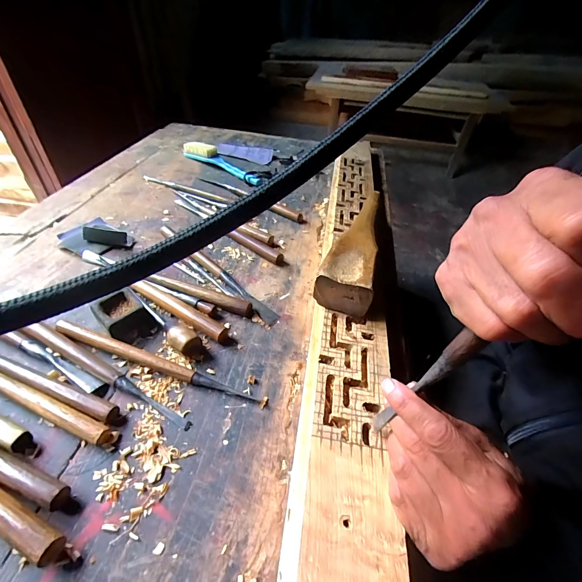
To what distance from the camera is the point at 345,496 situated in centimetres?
22.8

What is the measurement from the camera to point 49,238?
0.468 m

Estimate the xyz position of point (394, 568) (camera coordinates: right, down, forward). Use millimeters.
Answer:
(67, 179, 201)

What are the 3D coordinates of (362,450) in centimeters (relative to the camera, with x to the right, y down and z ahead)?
(5.8, 12.9, 25.2)

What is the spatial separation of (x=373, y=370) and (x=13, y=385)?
1.126ft

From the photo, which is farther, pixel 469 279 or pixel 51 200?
pixel 51 200

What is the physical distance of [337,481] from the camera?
23.4cm

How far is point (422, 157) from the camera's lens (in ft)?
7.133

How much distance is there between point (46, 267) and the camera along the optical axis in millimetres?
430

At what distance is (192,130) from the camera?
857 millimetres

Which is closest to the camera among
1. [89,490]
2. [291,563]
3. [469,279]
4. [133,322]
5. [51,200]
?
[469,279]

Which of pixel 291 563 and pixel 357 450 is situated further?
pixel 357 450

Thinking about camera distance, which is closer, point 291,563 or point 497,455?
point 291,563

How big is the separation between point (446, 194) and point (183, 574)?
2.073m

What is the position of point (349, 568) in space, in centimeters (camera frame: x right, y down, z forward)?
(3.8, 17.8, 20.0)

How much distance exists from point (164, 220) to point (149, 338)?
9.90 inches

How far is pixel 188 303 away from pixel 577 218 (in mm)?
358

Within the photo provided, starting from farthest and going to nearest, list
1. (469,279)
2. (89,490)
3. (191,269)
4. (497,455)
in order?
(191,269), (89,490), (497,455), (469,279)

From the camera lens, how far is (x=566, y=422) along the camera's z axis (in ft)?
0.731

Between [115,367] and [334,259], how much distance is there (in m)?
0.264

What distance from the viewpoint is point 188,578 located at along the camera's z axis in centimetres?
21.4

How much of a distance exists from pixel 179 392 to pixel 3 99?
1265mm

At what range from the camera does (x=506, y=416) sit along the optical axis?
284 mm
